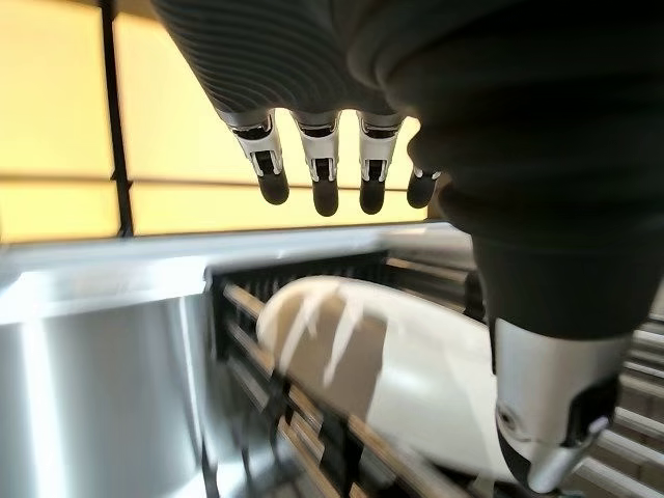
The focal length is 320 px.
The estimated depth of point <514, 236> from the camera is 6 cm.
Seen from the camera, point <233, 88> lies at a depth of 8 cm.
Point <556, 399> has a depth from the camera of 8 cm.
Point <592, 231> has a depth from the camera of 5 cm.
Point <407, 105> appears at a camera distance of 6 cm.
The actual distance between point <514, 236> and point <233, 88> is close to 7 cm.
